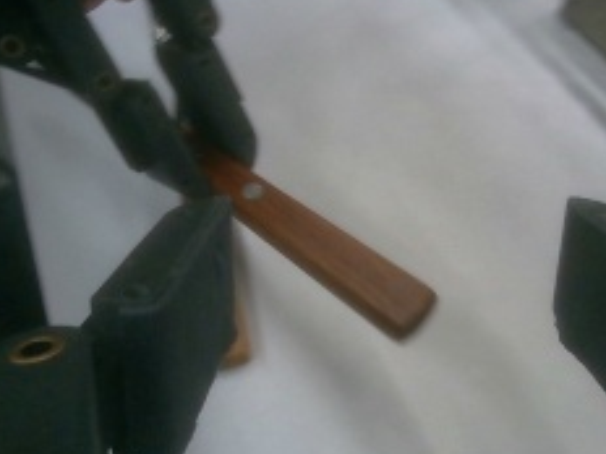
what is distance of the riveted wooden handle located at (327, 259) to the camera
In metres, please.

It's roughly 0.154 metres from the lens.

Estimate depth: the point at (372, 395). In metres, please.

It's 0.181 metres away.

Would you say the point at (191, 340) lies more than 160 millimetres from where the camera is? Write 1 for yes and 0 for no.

0

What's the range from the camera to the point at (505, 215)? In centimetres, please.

Approximately 20.5 centimetres.

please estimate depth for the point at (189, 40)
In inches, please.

Close to 6.4 inches.

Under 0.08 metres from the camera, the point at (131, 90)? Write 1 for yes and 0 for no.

0

